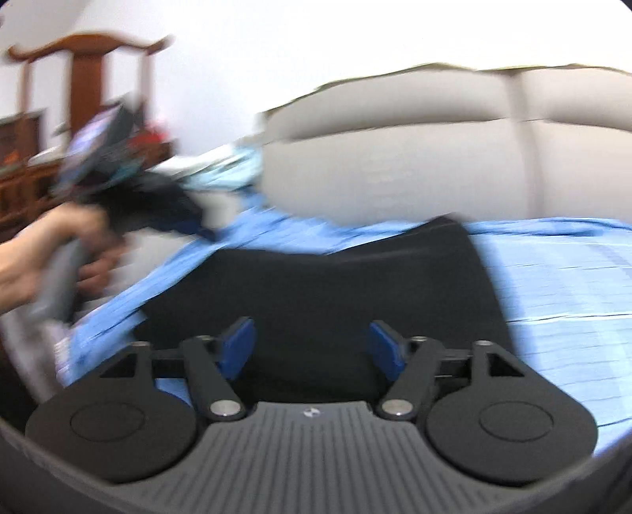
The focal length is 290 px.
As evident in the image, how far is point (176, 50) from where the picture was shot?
114.9 centimetres

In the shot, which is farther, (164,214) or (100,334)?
(100,334)

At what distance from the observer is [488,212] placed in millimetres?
516

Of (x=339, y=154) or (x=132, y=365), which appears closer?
(x=132, y=365)

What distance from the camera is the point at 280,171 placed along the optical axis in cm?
76.1

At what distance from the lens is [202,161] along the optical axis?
0.739 metres

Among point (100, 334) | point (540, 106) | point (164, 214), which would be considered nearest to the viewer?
point (164, 214)

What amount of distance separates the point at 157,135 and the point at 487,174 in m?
1.461

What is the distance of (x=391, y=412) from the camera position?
0.180 ft

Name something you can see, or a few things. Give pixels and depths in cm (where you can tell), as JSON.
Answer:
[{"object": "sheet", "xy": [553, 285], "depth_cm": 22.7}, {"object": "pants", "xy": [336, 285]}]

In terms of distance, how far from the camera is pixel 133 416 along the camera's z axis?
4.7cm

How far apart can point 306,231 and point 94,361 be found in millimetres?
486

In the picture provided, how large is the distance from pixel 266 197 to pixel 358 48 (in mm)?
529

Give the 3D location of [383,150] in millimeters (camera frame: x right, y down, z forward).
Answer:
(169, -227, 617)

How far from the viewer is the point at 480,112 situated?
21.14 inches

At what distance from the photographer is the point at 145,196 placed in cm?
21.0

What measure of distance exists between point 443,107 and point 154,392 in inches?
28.44

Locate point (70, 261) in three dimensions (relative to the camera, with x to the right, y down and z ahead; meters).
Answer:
(-0.175, 0.007, 0.166)
